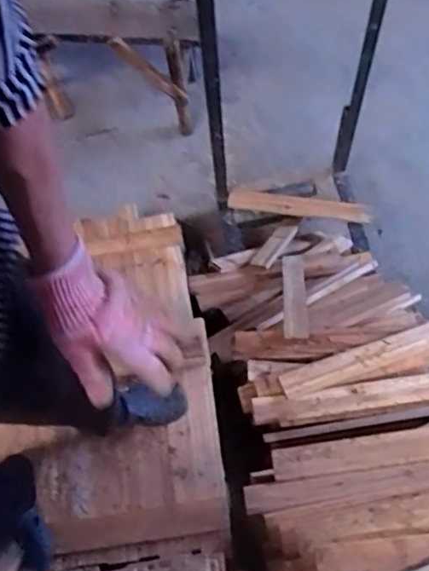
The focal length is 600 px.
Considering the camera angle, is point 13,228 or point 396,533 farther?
point 396,533

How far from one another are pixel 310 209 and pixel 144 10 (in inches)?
34.56

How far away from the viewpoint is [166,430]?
49.39 inches

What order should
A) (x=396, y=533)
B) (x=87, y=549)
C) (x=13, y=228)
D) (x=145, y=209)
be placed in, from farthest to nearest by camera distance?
1. (x=145, y=209)
2. (x=87, y=549)
3. (x=396, y=533)
4. (x=13, y=228)

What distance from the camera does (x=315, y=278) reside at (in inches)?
75.19

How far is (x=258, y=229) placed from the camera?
2420 millimetres

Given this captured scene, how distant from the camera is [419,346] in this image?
1.505 meters

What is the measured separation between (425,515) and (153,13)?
1792 mm

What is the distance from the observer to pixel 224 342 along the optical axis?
1.644 m

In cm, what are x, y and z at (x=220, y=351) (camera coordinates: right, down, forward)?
(1.7, 18.5, 165.4)

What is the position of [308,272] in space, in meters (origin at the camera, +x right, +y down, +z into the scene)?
(0.303, -0.041, 1.936)

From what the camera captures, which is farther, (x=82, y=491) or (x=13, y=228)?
(x=82, y=491)

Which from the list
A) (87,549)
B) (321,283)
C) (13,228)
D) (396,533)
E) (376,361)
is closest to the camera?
(13,228)

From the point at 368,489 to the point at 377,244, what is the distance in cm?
129.4

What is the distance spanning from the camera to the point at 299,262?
1939 millimetres

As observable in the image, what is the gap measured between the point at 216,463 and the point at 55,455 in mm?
332

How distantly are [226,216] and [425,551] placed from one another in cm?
136.8

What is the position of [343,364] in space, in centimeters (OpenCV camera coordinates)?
(31.6, 19.5, 145.5)

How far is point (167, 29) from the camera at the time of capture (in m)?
2.087

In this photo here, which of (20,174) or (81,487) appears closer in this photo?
(20,174)

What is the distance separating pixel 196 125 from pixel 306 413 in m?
1.375

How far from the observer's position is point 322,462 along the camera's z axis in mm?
1203

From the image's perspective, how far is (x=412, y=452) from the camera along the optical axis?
1200mm
